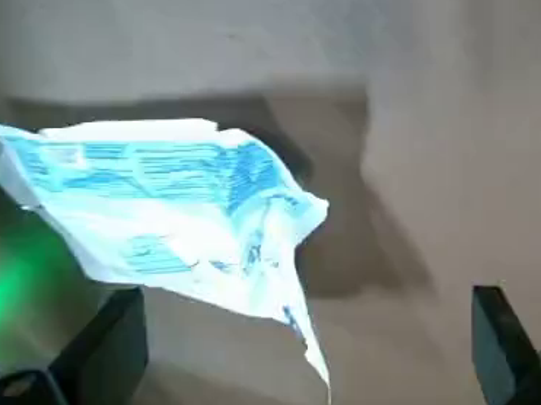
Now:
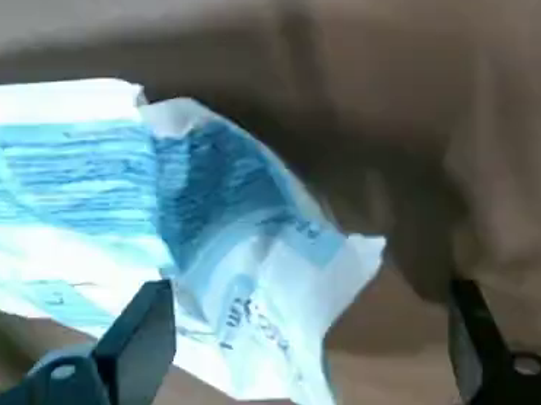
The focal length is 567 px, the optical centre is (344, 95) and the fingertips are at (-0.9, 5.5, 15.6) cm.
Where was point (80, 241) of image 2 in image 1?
[170, 207]
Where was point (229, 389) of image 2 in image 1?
[245, 309]
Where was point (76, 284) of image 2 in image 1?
[162, 236]
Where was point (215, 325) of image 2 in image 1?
[240, 259]
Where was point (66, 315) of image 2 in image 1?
[145, 265]
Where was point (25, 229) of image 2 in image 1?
[138, 201]
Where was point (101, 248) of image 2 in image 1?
[181, 211]
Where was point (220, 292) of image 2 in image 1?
[245, 240]
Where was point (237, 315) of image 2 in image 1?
[253, 256]
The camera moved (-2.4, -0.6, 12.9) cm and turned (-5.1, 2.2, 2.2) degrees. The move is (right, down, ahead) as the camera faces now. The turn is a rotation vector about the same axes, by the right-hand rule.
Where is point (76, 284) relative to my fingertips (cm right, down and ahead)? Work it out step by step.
In image 1: (162, 236)
Lens distortion: small
Corrected for the turn = (162, 236) rotated by (5.1, -2.2, -2.2) degrees = (146, 192)
Shift in y = 192 - 284 = -92 px
Pixels from centre = 192 - 95 = 97 px
Depth = (focal length · move down - pixels from centre · move ahead) / shift = (567 · (-0.6) - 97 · 12.9) / (-92) = (-340.2 - 1251.3) / (-92) = -1591.5 / (-92) = 17.3 cm
Right of the camera = (x - centre x) · depth / focal length = (76 - 344) · 17.3 / 567 = -8.2 cm
Down from the camera = (y - centre y) · depth / focal length = (284 - 95) · 17.3 / 567 = 5.8 cm
Offset = (right, down, depth) - fingertips = (-8.2, 5.8, 17.3) - (-0.9, 5.5, 15.6) = (-7.3, 0.3, 1.7) cm
Between the fingers? no
